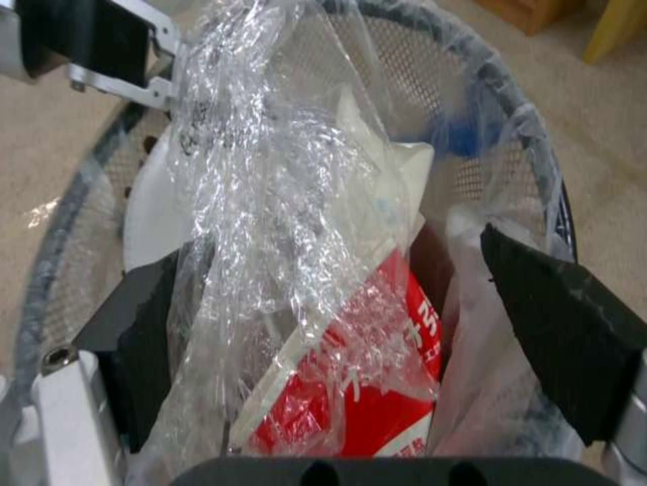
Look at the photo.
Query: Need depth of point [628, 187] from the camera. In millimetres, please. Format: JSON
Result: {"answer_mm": 677}
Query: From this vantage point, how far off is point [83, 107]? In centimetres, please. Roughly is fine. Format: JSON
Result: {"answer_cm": 84}
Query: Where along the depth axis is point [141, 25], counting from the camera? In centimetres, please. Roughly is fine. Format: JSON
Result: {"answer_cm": 16}
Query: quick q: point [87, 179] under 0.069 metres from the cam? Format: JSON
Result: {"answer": false}
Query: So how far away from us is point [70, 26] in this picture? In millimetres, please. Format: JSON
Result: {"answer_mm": 148}
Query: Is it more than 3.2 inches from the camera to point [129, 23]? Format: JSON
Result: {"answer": true}
